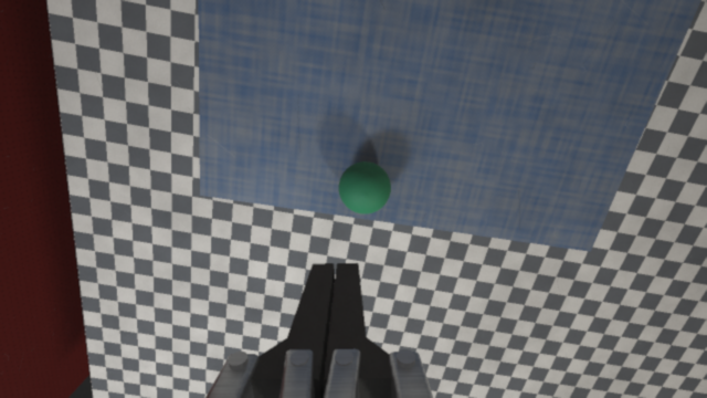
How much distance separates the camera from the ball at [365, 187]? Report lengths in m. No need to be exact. 0.23 m
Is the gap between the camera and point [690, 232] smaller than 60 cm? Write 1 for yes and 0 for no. 1
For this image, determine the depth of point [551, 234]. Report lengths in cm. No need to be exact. 28 cm
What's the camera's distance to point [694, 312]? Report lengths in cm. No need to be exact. 31 cm
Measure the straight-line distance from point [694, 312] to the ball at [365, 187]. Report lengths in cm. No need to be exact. 34 cm
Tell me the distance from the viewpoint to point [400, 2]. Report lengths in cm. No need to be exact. 23 cm
